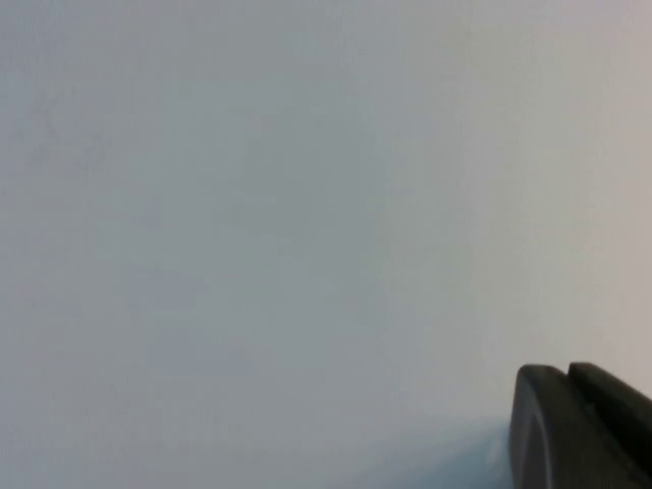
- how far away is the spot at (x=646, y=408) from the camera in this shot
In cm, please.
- 9.1 cm.
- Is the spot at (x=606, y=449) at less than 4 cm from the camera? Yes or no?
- No.
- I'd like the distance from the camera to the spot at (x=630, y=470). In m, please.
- 0.075 m.
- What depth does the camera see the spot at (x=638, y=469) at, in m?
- 0.076 m.
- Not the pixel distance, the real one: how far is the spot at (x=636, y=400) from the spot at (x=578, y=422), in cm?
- 1.3 cm.
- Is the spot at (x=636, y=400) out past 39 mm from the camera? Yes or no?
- Yes.
